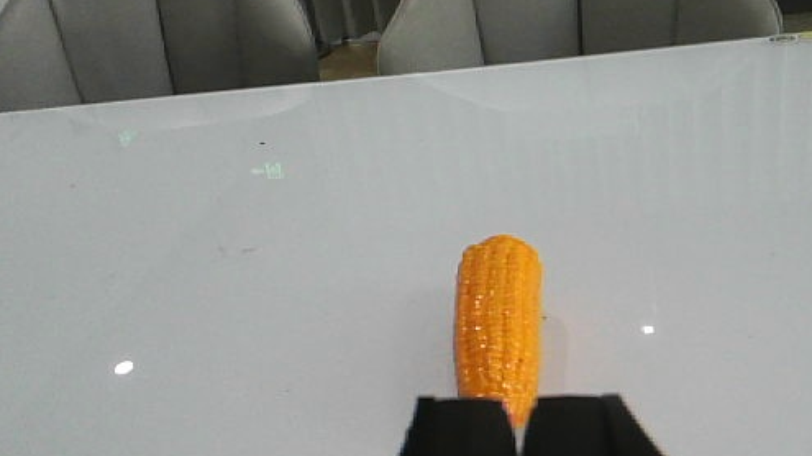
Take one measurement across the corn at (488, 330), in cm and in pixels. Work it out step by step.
Actual span ≈ 4.1 cm
Edge pixels: (455, 330), (538, 330)
Span in pixels = 538 - 455 = 83 px
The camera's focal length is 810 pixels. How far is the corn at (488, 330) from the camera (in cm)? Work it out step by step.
Distance = focal length · actual span / span in pixels = 810 · 4.1 / 83 = 40.0 cm
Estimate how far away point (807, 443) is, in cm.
34.9
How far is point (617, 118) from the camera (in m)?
0.71
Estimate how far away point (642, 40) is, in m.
1.01
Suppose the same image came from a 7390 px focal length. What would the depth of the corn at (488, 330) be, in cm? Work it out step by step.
Distance = focal length · actual span / span in pixels = 7390 · 4.1 / 83 = 365.0 cm
